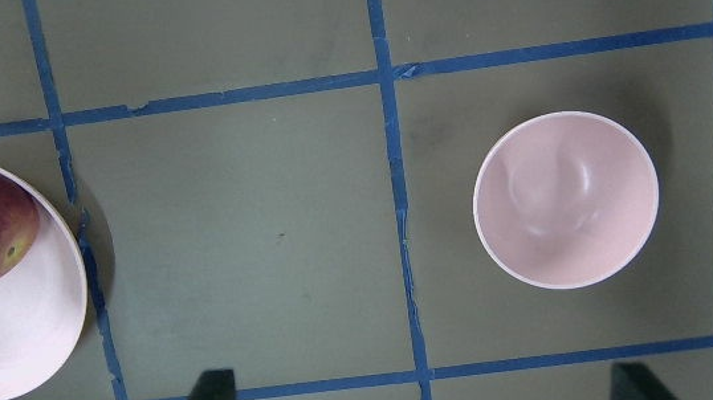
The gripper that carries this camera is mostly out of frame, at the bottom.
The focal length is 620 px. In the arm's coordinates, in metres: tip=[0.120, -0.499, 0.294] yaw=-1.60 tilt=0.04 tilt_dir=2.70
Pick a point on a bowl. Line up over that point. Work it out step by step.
Bowl: pixel (566, 190)
Going straight down, the gripper lands at: (400, 181)
Offset right in the image ~ 0.120 m
Offset up in the image ~ -0.007 m
Image right, in the arm's axes = (cos(yaw), sin(yaw)) = (cos(-1.60), sin(-1.60)) = (-0.029, -1.000)
Image up, in the arm's axes = (-sin(yaw), cos(yaw)) = (1.000, -0.029)
Move = offset right * image right + offset up * image up = 0.120 * (-0.029, -1.000) + (-0.007) * (1.000, -0.029) = (-0.010, -0.120) m
Goal = tip + move = (0.120, -0.499) + (-0.010, -0.120) = (0.110, -0.619) m
Length of the move = sqrt((-0.010)**2 + (-0.120)**2) = 0.120 m
Lined up before the move (within 0.02 m)? 0.120 >= 0.02, so no
